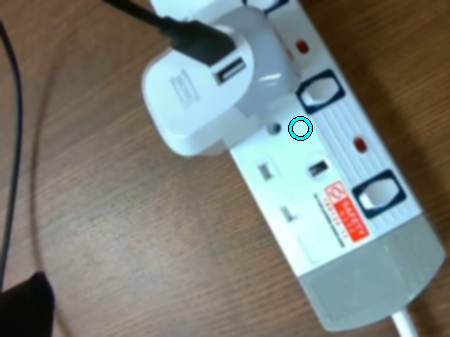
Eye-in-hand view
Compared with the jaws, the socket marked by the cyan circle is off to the right.
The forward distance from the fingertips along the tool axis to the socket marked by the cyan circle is 122 millimeters.
